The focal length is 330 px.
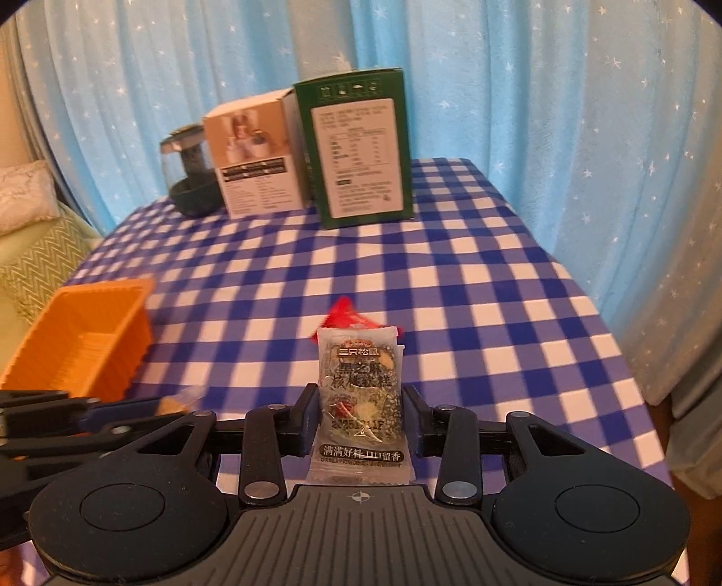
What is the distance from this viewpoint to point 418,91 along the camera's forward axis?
21.53 inches

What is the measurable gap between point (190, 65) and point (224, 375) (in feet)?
2.613

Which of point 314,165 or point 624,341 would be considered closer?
point 314,165

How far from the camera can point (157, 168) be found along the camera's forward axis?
2.826 ft

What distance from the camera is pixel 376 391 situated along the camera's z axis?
0.136 meters

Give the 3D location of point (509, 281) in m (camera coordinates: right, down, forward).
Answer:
(0.157, -0.033, 0.329)

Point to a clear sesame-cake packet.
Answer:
(360, 388)

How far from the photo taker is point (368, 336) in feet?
0.511

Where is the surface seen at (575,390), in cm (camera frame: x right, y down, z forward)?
(17.6, 6.4, 23.1)

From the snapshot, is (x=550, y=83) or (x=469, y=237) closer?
(x=469, y=237)

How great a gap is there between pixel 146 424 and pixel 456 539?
147mm

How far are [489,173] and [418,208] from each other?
0.332 meters

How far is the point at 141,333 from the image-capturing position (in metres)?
0.308

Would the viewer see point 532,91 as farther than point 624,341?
No

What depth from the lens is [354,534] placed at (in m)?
0.046

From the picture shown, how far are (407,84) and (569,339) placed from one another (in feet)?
1.875

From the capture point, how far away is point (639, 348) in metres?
0.862

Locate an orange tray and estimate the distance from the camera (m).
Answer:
[86,343], 0.342 m

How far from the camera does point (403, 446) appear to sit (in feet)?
0.410
